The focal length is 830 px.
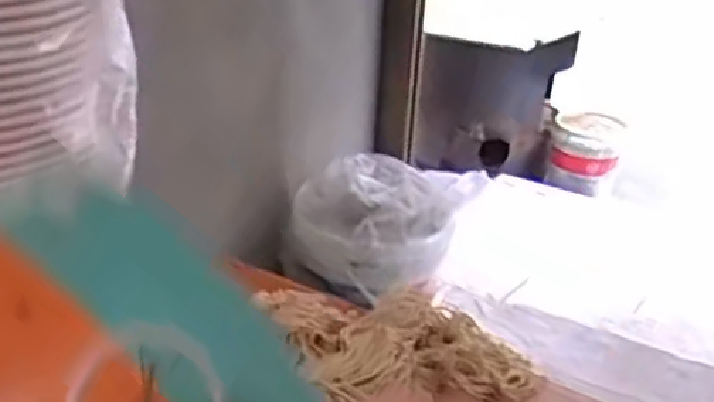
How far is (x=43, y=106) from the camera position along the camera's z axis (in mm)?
500

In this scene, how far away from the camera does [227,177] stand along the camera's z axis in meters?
1.558

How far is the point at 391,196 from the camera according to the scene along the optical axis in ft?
4.892

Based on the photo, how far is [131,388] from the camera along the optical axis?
15.8 cm

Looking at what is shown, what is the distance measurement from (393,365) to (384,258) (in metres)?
0.892

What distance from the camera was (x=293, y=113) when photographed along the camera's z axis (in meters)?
1.480

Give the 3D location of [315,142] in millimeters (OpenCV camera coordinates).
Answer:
(-76, -102, 1526)

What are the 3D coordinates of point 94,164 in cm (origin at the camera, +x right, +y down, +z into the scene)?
(-16.8, -2.2, 53.6)

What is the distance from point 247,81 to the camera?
1.413 metres

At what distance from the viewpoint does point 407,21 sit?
1785 mm

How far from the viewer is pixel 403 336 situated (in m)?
0.570

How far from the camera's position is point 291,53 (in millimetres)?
1434

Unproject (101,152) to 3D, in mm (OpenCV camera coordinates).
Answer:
(-164, -30, 539)
